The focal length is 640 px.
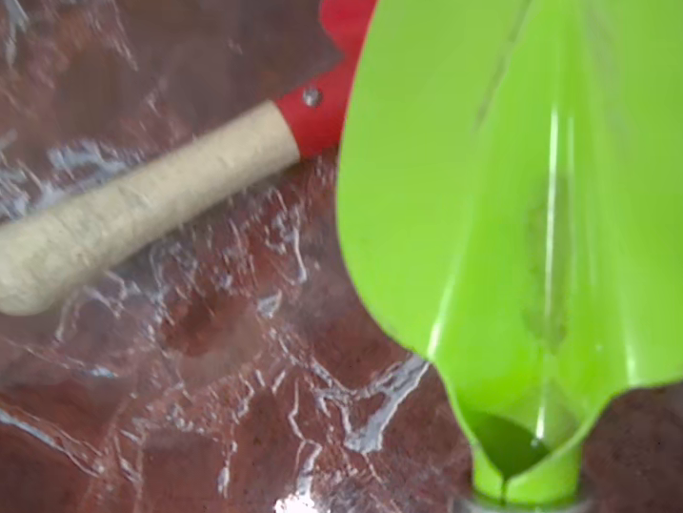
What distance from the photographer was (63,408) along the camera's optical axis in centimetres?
23.8

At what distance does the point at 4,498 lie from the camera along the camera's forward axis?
237 mm

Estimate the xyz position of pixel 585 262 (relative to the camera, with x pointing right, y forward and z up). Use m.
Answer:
(0.028, 0.070, 0.000)

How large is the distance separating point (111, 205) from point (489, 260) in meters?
0.15

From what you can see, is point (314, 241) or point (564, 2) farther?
point (314, 241)

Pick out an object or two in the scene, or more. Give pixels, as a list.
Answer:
- lime-green plastic-headed spade [625,123]

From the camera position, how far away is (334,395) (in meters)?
0.20

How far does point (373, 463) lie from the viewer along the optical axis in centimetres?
19.1

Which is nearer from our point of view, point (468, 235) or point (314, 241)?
point (468, 235)

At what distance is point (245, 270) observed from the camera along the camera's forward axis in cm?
22.5

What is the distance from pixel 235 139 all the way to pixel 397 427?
9.3 cm

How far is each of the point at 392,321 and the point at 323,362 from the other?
13.0cm

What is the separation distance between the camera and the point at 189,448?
0.22m

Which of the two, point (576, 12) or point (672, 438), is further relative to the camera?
point (672, 438)

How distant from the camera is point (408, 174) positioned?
80mm

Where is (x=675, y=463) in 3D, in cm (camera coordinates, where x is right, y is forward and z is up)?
(9.2, 15.7, -5.3)

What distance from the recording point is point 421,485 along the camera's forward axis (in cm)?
18.4
